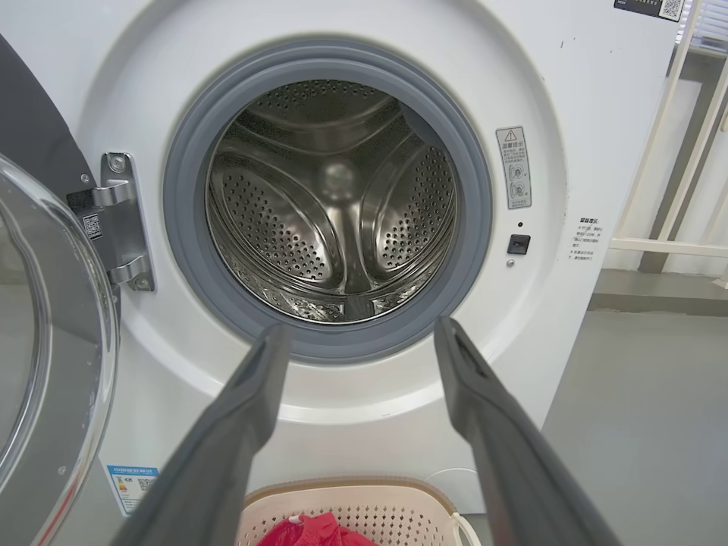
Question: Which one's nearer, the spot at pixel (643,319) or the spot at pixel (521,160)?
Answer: spot at pixel (521,160)

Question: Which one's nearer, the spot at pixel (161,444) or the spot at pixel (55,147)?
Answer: spot at pixel (55,147)

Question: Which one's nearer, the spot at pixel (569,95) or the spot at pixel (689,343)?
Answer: spot at pixel (569,95)

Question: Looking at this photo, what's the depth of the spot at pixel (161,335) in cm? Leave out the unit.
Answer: 40.5

